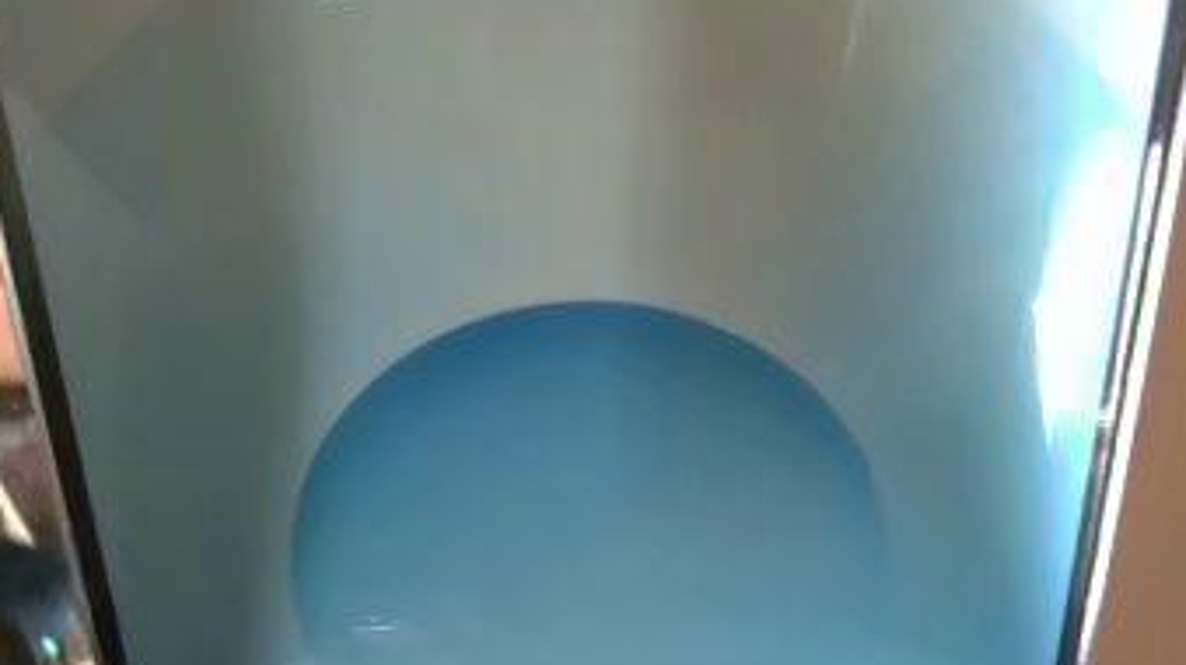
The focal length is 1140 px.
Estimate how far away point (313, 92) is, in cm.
7.0
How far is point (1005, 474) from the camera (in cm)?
8.0
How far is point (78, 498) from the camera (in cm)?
7.8
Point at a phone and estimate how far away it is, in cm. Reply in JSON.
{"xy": [582, 162], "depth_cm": 7.1}
